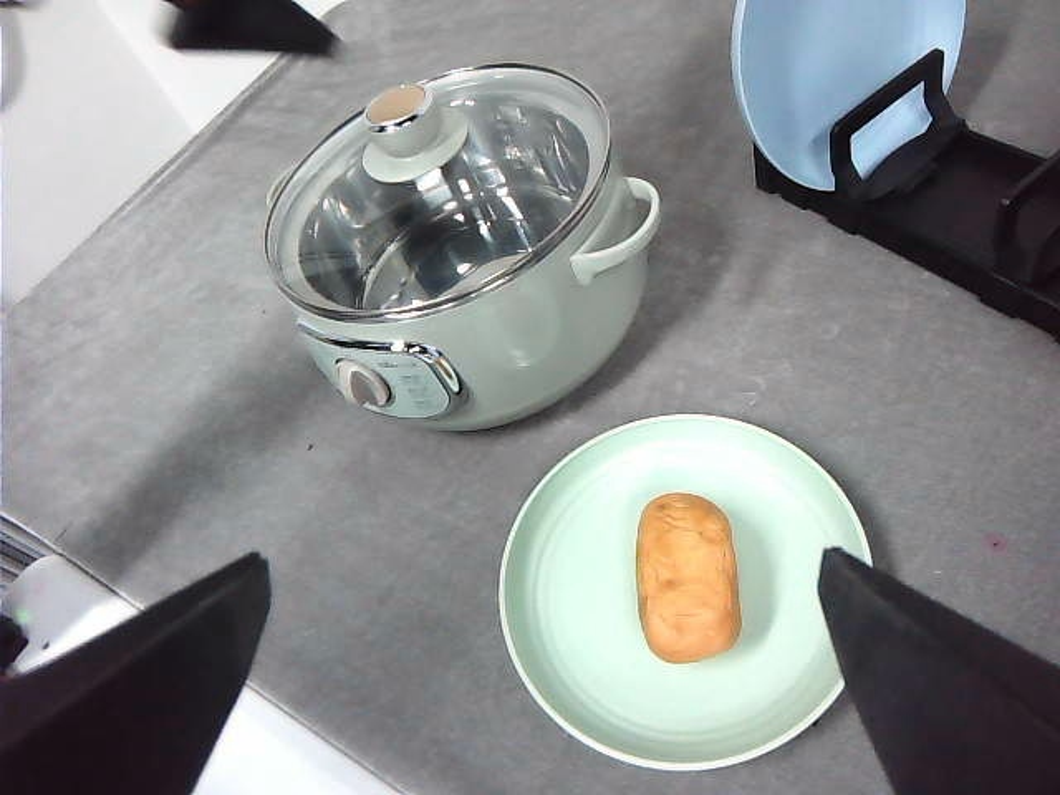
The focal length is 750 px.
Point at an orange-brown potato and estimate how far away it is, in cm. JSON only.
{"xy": [686, 555], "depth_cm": 38.0}
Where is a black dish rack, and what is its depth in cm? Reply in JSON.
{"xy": [963, 202], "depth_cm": 52.0}
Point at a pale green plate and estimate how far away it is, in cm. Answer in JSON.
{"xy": [719, 711], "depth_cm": 37.6}
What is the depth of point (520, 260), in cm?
42.1
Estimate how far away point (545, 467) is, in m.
0.500
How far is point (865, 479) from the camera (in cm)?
43.3
